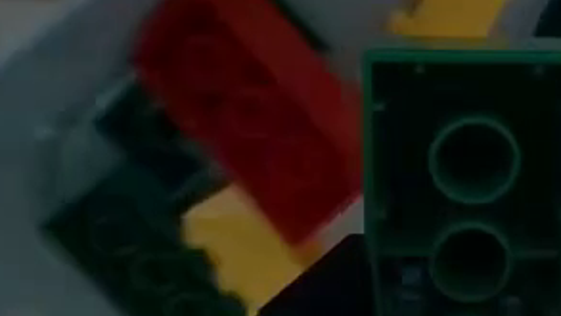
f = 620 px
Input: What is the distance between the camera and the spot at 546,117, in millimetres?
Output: 81
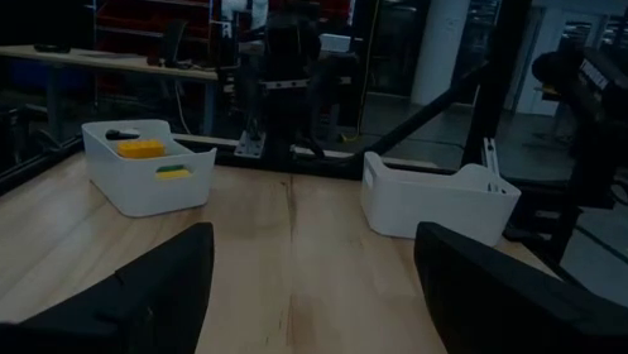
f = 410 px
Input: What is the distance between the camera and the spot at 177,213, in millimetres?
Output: 537
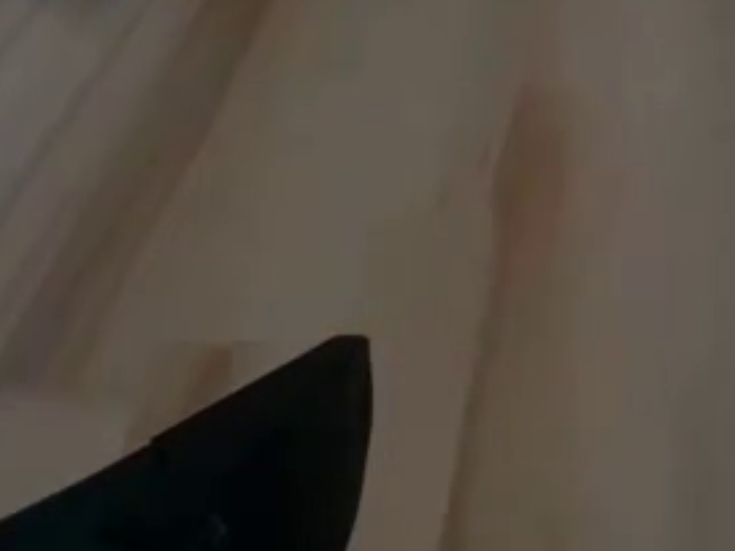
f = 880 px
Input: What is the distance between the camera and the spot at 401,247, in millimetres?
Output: 301
